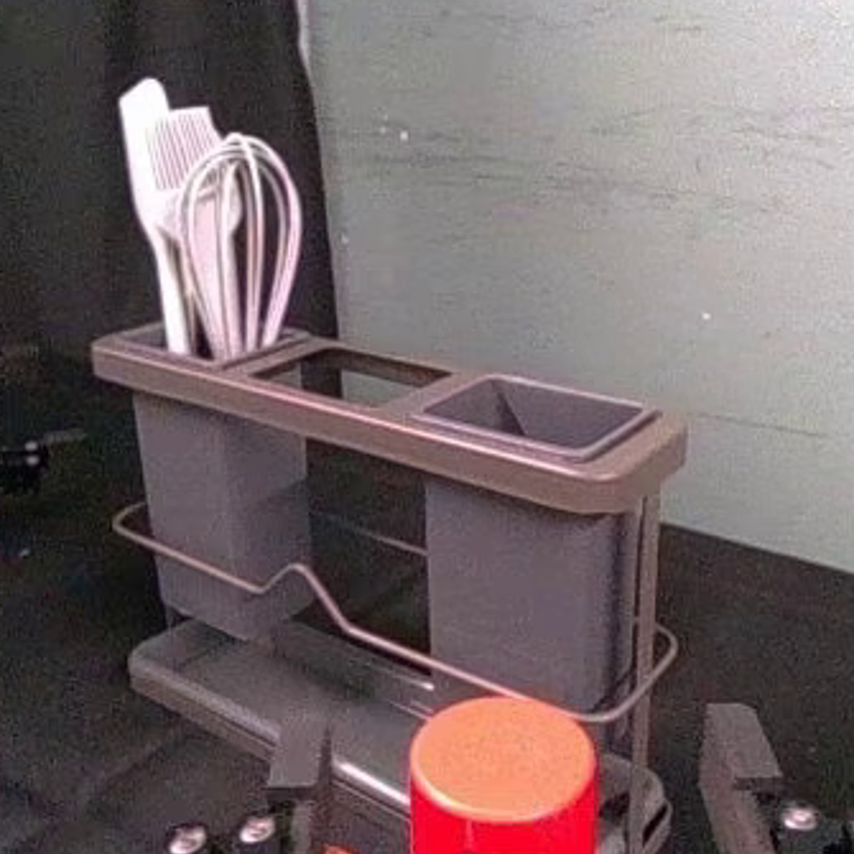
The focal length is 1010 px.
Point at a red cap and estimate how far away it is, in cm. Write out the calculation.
Location: (506, 768)
Edges: (411, 817), (595, 817)
Size in pixels = 595 - 411 = 184 px
Real size ~ 2.7 cm
Depth = focal length * real size / size in pixels = 1010 * 2.7 / 184 = 14.8 cm
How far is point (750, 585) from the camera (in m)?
0.524
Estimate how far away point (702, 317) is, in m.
0.856
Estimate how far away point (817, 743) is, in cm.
40.6
